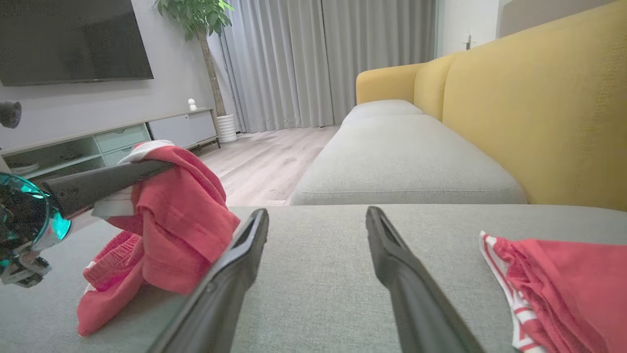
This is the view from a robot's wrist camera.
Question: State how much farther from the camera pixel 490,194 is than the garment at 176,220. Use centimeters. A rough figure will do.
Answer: About 31 cm

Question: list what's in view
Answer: Two pinkish-red and white cloth items, a grey and yellow sofa, a TV, a low cabinet, a potted plant, grey curtains and robot gripper parts.

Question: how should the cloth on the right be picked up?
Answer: Pinch a fold or edge of the fabric from above and lift slowly, without catching the sofa cushion.

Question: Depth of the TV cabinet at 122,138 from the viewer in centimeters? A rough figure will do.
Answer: About 189 cm

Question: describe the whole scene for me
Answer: It's a living room seen from just above a grey sofa seat with a yellow backrest. A gripper on the left is holding a pinkish-red and white cloth, and another similar cloth lies on the right. Behind them are a wall-mounted TV, a low cabinet, a tall potted plant and closed grey curtains.

